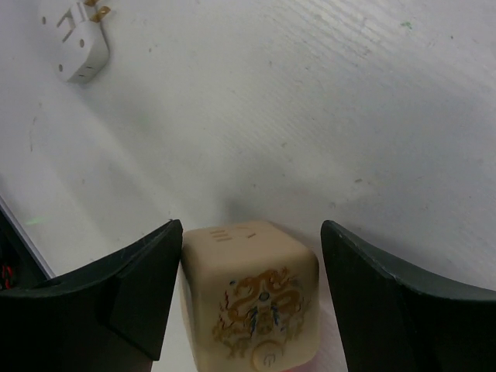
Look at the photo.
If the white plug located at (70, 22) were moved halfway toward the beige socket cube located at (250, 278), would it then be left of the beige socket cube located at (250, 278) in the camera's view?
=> yes
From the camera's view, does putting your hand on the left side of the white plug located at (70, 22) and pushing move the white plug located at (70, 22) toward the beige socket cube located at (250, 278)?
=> yes
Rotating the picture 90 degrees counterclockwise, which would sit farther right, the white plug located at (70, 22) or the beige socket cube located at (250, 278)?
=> the beige socket cube
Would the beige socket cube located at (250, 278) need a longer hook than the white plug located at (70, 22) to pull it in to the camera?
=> no
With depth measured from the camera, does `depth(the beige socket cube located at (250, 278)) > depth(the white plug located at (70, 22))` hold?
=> no
